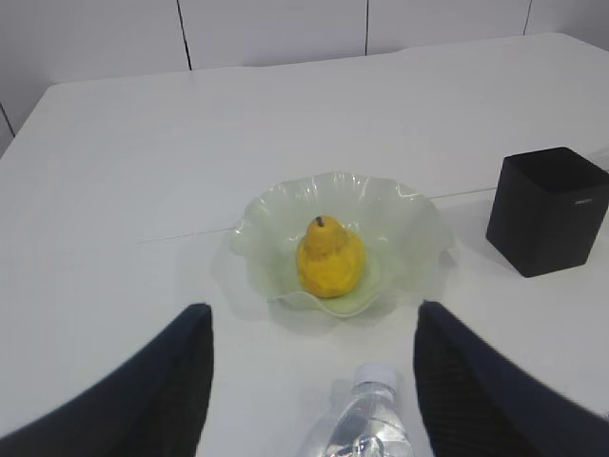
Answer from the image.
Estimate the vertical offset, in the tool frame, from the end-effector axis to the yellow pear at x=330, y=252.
down by 116 mm
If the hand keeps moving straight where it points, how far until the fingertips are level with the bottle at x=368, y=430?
134 mm
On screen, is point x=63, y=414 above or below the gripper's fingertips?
below
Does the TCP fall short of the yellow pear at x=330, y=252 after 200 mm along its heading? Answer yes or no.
yes
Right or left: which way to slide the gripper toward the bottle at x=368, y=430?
right
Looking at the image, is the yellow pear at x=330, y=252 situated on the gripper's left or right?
right
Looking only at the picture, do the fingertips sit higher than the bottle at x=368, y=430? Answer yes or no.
yes
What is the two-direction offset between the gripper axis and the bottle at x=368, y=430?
right by 38 mm; down by 169 mm
